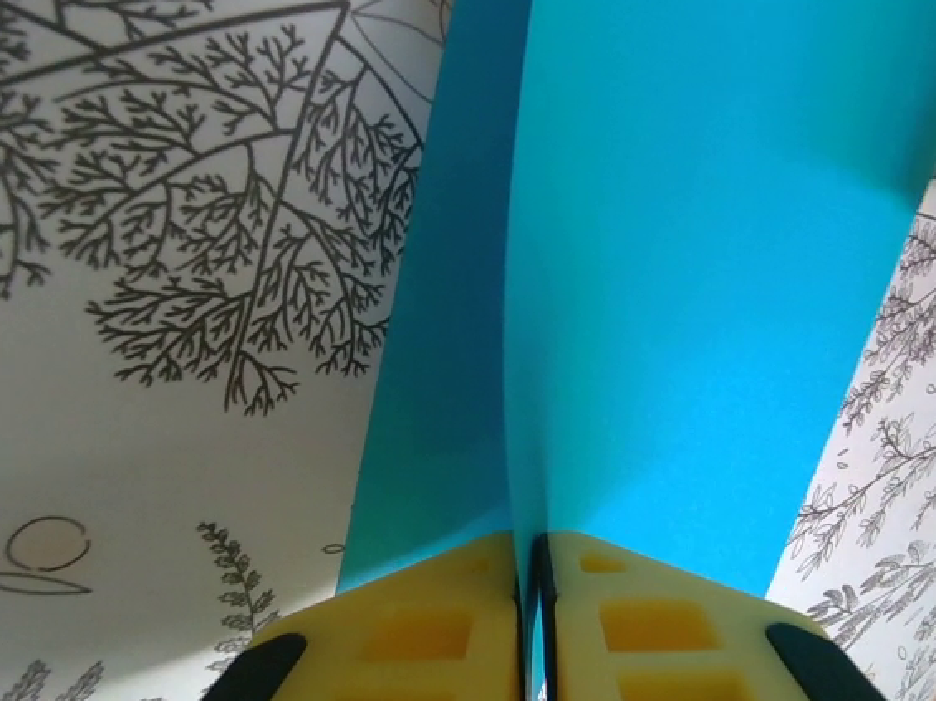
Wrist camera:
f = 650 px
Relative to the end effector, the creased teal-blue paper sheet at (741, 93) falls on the right.
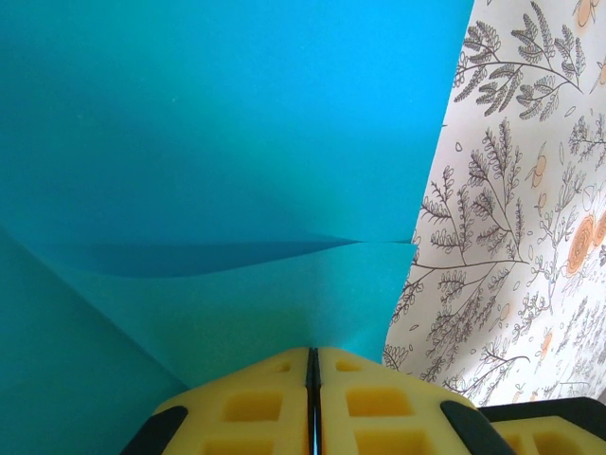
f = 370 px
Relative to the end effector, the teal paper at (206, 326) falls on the left.
